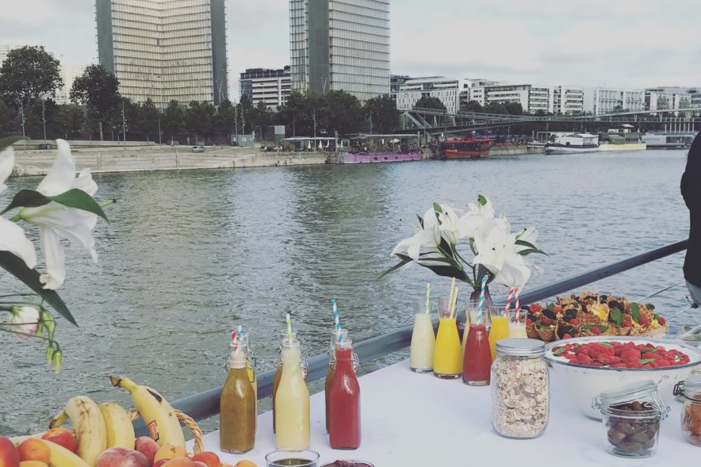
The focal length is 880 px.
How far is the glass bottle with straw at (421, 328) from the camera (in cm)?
250.2
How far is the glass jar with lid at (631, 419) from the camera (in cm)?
178.4
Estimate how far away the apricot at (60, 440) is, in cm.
138.7
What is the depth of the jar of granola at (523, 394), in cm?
189.3
